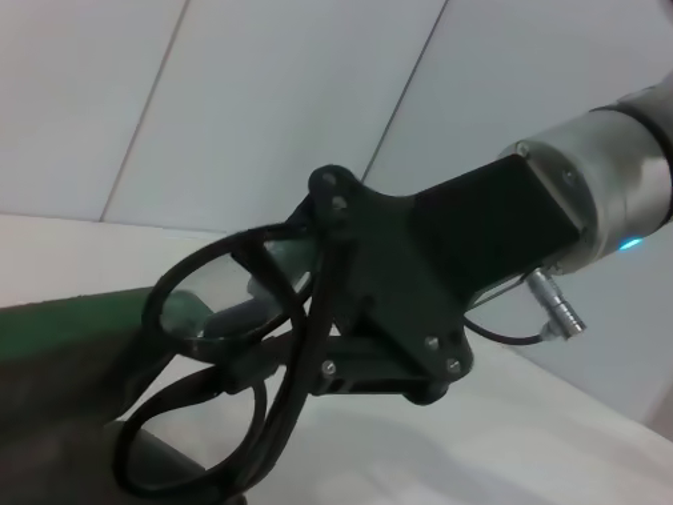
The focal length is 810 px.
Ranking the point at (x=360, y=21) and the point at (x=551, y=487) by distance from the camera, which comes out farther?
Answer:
The point at (x=360, y=21)
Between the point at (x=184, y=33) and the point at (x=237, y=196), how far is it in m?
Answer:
0.187 meters
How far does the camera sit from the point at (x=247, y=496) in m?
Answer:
0.350 meters
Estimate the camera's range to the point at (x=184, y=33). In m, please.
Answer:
0.594 meters
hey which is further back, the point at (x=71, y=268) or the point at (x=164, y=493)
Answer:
The point at (x=71, y=268)
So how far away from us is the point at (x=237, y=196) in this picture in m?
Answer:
0.746 meters
